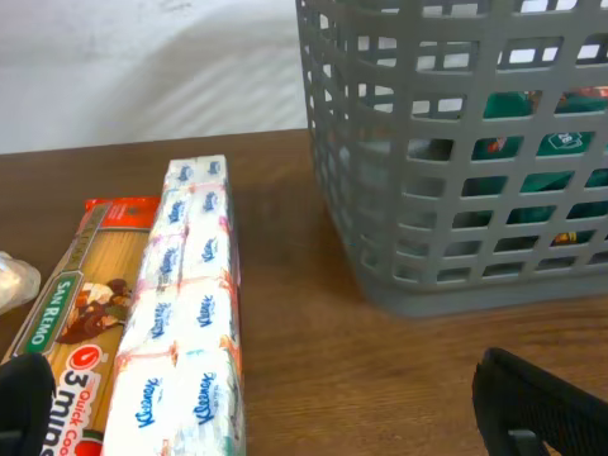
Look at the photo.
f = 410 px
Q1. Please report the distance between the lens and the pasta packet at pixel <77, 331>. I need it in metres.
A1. 0.254 m.

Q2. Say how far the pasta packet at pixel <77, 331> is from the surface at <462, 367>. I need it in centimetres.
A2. 25.0 cm.

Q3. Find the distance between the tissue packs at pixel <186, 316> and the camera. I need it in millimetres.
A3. 214 mm.

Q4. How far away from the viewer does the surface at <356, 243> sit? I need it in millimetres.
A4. 293 mm.

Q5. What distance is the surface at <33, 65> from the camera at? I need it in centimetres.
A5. 49.0 cm.

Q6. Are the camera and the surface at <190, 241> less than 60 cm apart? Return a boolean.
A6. True

